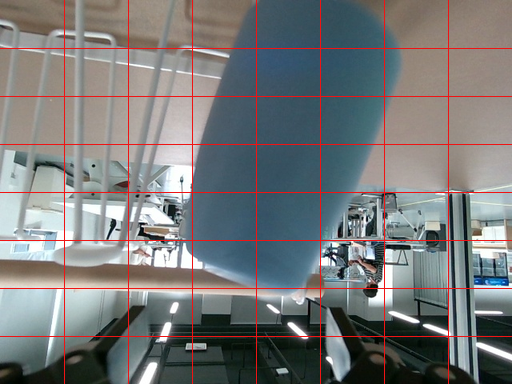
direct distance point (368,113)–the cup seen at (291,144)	4.0 cm
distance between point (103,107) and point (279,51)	27.4 cm
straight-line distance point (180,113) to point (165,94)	5.0 cm
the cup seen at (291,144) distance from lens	13.2 cm
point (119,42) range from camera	22.5 cm
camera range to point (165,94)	30.0 cm
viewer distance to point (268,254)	13.5 cm
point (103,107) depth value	33.8 cm
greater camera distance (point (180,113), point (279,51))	point (180,113)
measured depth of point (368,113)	14.0 cm
